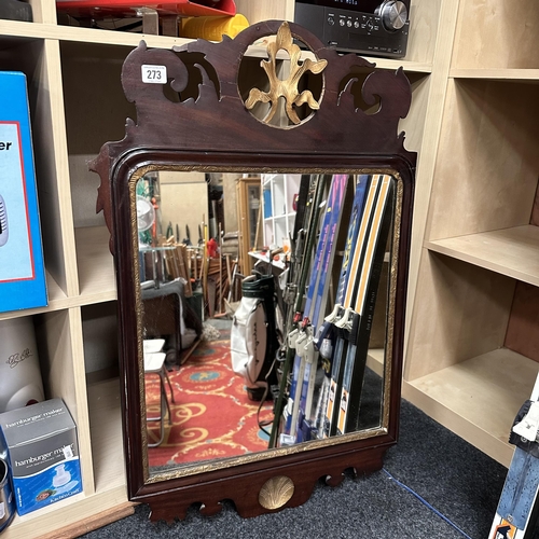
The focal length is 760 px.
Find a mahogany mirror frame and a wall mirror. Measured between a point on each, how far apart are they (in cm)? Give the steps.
Mahogany mirror frame: pixel (259, 154), depth ≈ 129.9 cm
Wall mirror: pixel (168, 311), depth ≈ 137.5 cm
Gap across the image ≈ 31.7 cm
Depth gap = 137.5 - 129.9 = 7.6 cm
Straight-line distance = √(gap across the image² + depth gap²) = √(31.7² + 7.6²) = 32.6 cm
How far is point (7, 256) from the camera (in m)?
1.241
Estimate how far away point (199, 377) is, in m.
1.443
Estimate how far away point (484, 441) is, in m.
1.622
